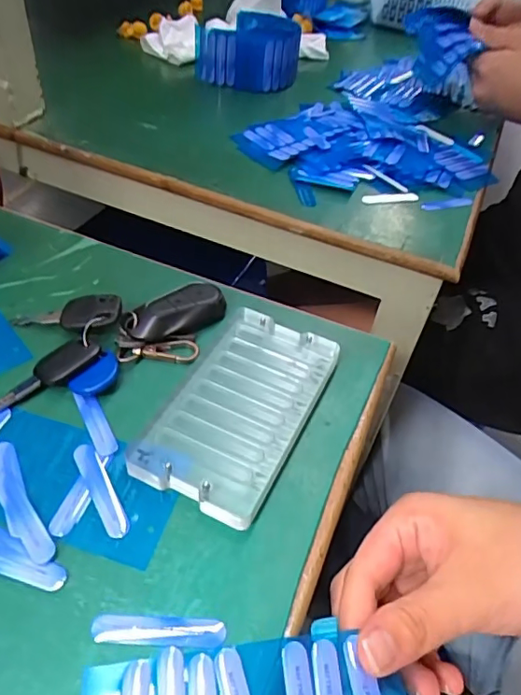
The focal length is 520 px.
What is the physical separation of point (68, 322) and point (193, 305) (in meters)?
0.072

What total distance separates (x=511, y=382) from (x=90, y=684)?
1.959ft

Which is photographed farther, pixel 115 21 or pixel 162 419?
pixel 115 21

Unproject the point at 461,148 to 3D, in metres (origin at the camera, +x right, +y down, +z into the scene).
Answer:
(0.206, -0.203, 0.536)

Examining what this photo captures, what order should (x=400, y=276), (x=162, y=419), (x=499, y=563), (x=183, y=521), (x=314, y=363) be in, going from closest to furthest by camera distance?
(x=499, y=563), (x=183, y=521), (x=162, y=419), (x=314, y=363), (x=400, y=276)

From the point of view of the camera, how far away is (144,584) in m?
0.215

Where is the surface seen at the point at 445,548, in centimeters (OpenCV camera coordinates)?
(8.0, 8.6, 22.5)

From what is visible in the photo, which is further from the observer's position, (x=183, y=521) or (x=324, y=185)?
(x=324, y=185)

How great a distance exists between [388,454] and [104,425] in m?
0.385

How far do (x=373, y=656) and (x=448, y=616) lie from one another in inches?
1.38

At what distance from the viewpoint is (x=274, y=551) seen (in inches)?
8.99

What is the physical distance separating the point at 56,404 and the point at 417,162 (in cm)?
39.2

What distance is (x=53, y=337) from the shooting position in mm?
300

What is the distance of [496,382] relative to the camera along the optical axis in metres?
0.652

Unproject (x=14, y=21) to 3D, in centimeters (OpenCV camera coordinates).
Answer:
(-20.2, -26.8, 43.0)

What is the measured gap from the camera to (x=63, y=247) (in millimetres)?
363

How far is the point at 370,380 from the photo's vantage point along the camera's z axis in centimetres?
30.3

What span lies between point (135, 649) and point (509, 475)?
433 millimetres

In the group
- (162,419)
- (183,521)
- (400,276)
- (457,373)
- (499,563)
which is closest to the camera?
(499,563)

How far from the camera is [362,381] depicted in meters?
0.301

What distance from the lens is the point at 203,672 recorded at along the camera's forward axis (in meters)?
0.194

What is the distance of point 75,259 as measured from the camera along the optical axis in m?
0.355

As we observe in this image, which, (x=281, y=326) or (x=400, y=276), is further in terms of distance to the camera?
(x=400, y=276)
